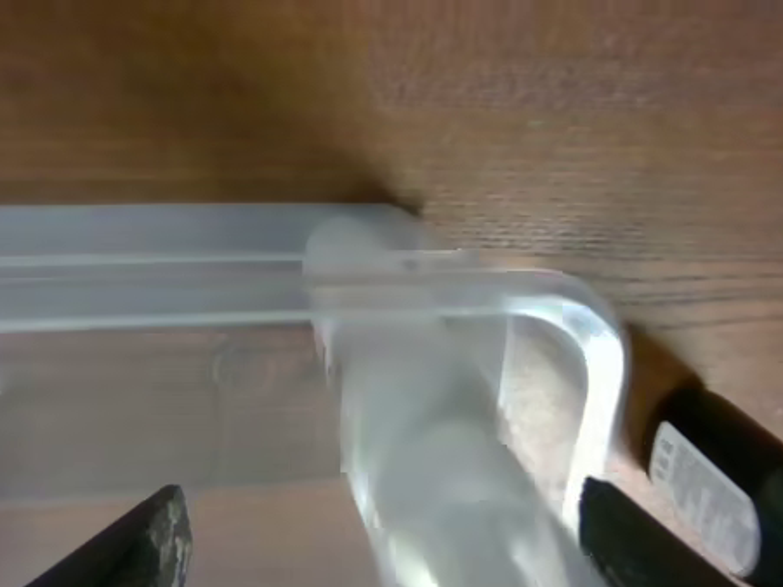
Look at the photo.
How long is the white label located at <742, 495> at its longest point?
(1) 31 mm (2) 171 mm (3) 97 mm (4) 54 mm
4
